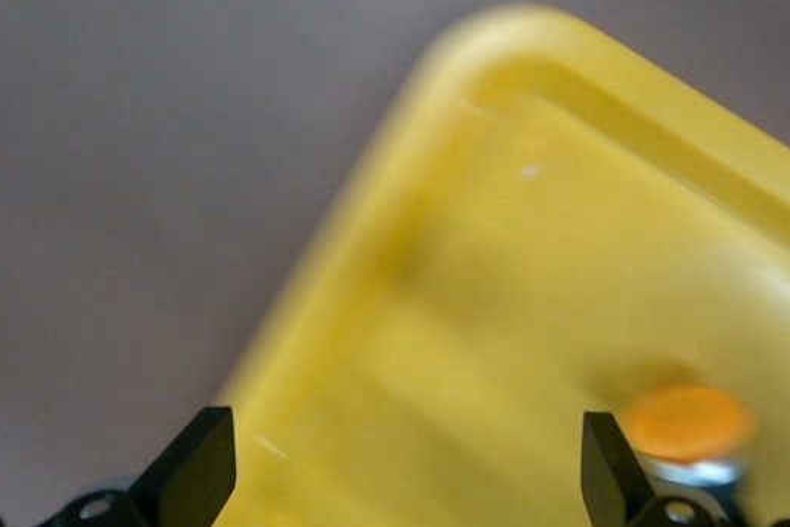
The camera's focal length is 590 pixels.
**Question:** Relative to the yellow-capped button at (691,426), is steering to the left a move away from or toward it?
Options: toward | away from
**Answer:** away from

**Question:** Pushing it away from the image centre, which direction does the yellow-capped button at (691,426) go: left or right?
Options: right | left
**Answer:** right

